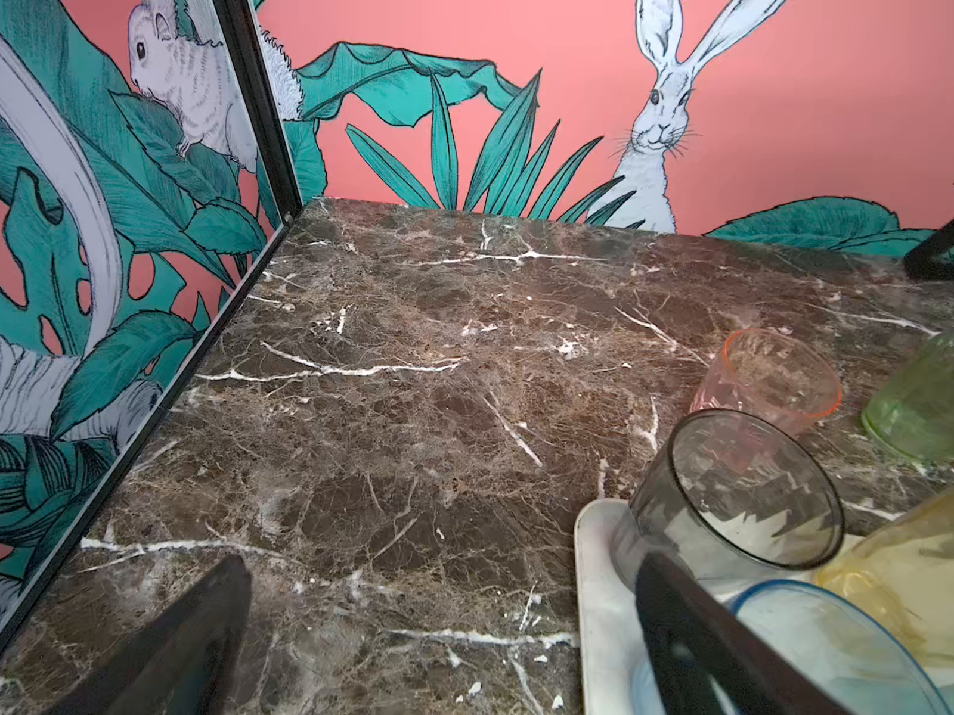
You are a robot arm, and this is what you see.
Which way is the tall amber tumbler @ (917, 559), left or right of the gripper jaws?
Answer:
I'm going with right.
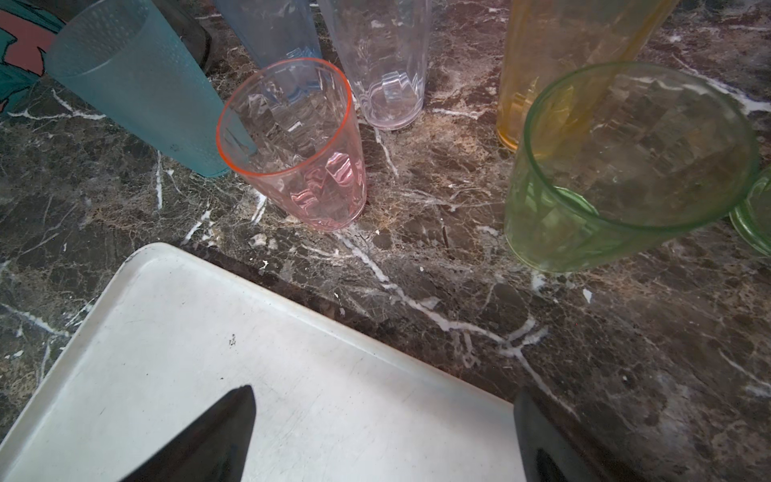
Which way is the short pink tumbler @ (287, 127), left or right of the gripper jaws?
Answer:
I'm going with left.
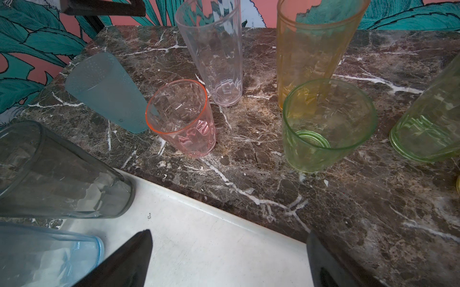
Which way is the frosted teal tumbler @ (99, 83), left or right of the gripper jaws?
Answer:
I'm going with left.
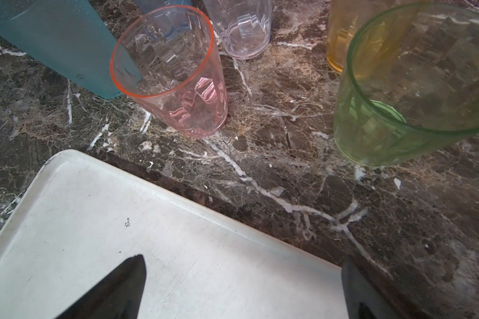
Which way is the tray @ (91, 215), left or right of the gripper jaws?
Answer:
I'm going with left.
